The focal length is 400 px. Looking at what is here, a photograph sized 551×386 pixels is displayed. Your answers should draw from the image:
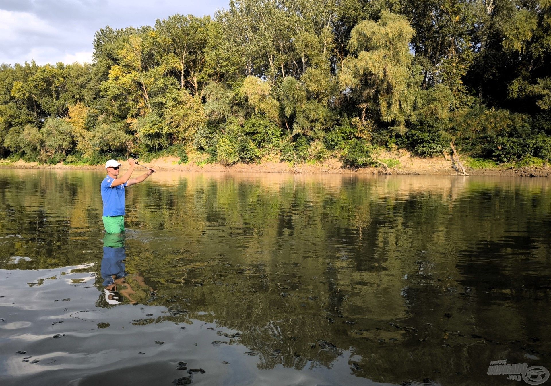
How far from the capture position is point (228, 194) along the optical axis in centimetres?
2255

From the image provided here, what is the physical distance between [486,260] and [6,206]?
718 inches

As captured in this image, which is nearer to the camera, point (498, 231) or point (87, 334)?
point (87, 334)

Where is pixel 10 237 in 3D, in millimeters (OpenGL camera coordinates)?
(-7138, -1203, -10773)

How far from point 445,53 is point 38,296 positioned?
5273 cm

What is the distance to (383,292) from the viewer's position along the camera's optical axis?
645 centimetres

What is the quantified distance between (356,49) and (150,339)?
144ft

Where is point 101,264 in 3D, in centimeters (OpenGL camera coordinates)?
(-353, -145, -810)

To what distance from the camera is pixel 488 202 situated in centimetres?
1858

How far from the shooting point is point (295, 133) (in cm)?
4828

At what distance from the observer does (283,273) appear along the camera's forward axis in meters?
7.58

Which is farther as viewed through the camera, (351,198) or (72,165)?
(72,165)

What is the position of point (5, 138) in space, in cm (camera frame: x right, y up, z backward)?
(-4745, 961, -7025)

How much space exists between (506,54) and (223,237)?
43331 mm

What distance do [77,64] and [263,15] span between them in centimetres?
4191

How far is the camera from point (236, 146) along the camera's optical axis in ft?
165

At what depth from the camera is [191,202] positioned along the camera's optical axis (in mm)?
19156

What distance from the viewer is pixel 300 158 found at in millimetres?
47562

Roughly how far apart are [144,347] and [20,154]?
3198 inches

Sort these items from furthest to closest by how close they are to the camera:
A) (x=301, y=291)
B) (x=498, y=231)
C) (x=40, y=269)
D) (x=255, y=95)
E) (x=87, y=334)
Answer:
(x=255, y=95), (x=498, y=231), (x=40, y=269), (x=301, y=291), (x=87, y=334)

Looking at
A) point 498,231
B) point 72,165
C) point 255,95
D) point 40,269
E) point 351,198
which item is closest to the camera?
point 40,269

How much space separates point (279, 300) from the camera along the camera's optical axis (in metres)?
6.08

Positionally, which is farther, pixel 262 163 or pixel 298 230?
pixel 262 163
